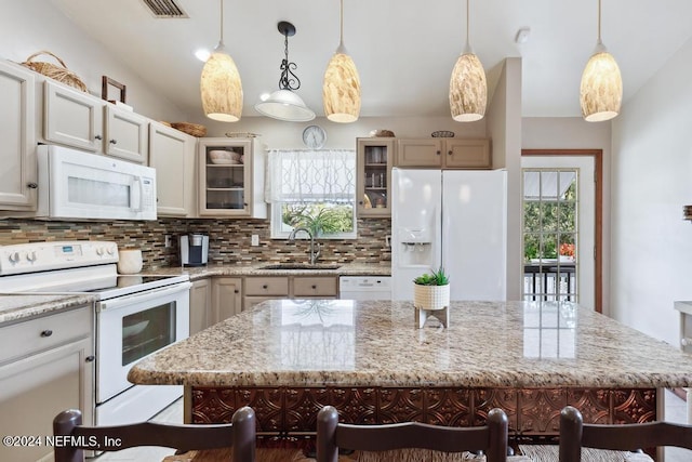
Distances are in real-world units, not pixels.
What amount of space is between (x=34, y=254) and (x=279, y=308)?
1578mm

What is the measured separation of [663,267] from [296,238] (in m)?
3.19

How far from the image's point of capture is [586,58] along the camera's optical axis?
2.96m

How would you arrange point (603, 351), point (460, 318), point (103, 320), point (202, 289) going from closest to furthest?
1. point (603, 351)
2. point (460, 318)
3. point (103, 320)
4. point (202, 289)

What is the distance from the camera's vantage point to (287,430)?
3.53 feet

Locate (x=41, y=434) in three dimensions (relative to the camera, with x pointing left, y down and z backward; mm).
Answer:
(1395, 932, -1701)

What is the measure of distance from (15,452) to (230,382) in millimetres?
1505

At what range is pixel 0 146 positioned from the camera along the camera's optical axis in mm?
1852

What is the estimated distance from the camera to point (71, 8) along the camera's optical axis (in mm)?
2594

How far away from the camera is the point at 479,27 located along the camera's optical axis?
2.71 metres

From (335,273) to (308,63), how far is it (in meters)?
1.79

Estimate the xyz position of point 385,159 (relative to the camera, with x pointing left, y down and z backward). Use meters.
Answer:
(-0.38, -0.69, -3.56)

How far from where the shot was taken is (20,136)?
1942mm

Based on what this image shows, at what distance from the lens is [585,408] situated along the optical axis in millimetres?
1067

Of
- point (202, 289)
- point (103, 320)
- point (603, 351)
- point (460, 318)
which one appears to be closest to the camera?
point (603, 351)

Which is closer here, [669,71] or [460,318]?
[460,318]

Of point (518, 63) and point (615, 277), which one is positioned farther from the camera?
point (615, 277)

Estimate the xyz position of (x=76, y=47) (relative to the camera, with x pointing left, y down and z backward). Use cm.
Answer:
(196, -134, -270)

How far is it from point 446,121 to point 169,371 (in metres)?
3.53

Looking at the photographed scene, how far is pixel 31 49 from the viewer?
235cm

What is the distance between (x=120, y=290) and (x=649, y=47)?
4048 millimetres

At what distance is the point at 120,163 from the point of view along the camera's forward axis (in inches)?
99.5

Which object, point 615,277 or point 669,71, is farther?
point 615,277
